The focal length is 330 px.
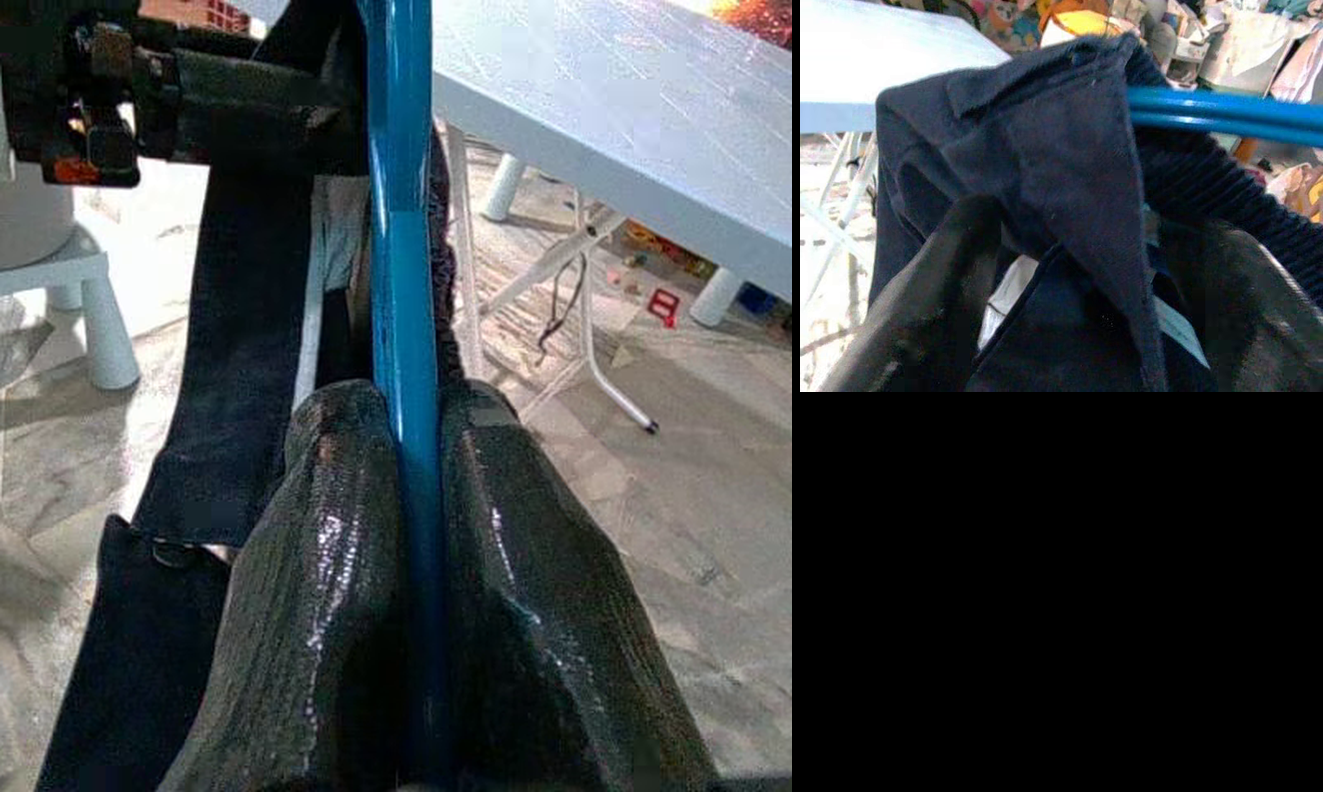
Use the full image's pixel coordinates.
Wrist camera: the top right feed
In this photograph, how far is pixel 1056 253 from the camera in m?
0.104

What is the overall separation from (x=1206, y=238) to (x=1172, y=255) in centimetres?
1.6

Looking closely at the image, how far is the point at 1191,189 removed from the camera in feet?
0.297

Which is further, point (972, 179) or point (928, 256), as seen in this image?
point (972, 179)

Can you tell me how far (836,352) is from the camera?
822mm

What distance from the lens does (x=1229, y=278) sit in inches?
2.70

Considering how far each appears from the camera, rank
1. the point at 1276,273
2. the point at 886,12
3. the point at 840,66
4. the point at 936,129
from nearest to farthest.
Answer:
the point at 1276,273 → the point at 936,129 → the point at 840,66 → the point at 886,12

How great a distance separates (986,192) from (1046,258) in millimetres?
29

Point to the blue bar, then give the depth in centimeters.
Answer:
(1225, 113), 6.9 centimeters

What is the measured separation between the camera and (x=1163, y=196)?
0.306ft

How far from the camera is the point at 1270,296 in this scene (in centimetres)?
6.0

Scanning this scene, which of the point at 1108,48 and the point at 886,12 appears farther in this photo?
the point at 886,12

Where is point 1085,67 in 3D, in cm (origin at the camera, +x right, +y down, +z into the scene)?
(0.5, -2.6, 6.9)

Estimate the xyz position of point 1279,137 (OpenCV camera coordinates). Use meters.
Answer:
(0.046, -0.012, 0.071)

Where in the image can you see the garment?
(1061,187)

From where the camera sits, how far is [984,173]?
99 millimetres

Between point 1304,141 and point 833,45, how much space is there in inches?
28.47

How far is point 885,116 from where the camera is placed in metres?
0.117
